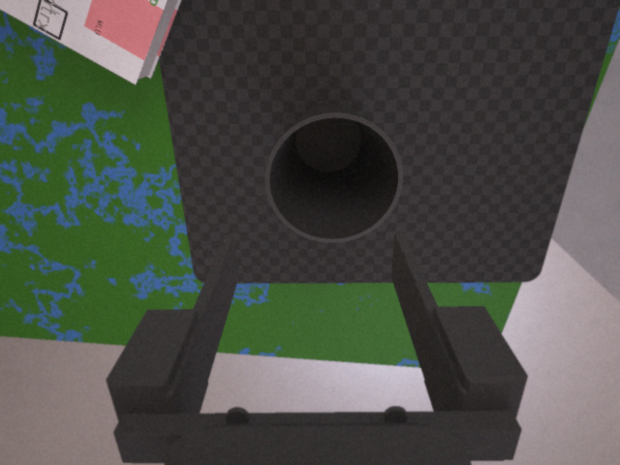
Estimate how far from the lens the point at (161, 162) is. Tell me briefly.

About 37.3cm from the camera.

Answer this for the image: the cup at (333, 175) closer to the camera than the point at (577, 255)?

Yes

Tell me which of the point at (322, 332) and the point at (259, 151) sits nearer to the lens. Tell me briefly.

The point at (259, 151) is nearer the lens.

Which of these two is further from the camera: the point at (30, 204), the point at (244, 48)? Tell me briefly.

The point at (30, 204) is further away.

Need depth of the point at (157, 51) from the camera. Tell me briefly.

Approximately 32.7cm.

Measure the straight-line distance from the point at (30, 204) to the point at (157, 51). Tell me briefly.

Estimated: 19.5cm.

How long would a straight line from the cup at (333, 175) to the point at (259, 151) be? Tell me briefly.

It comes to 6.9cm.

